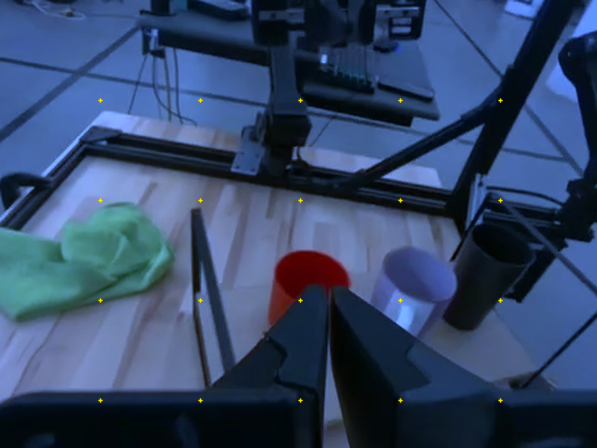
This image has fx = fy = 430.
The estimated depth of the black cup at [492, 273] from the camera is 50.1 cm.
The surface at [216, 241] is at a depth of 68.9 cm.
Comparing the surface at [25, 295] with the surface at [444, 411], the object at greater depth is the surface at [25, 295].
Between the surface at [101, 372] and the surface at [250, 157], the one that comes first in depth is the surface at [101, 372].
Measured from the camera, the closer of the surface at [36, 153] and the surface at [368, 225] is the surface at [368, 225].
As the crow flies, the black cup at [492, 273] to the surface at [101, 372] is 47.5 cm.
